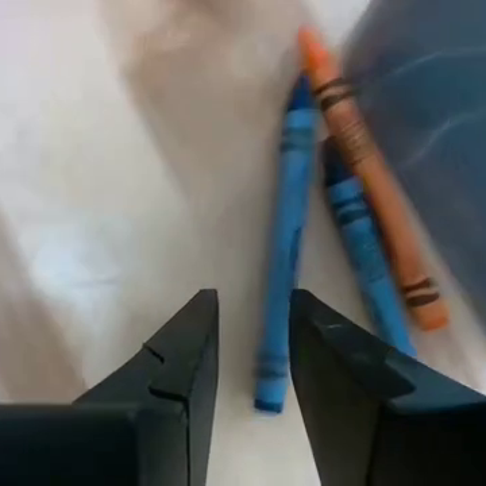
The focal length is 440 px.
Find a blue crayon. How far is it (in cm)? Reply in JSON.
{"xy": [301, 116], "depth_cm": 12.1}
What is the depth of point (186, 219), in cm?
12.1
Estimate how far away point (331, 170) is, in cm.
12.4
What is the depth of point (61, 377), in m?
0.12
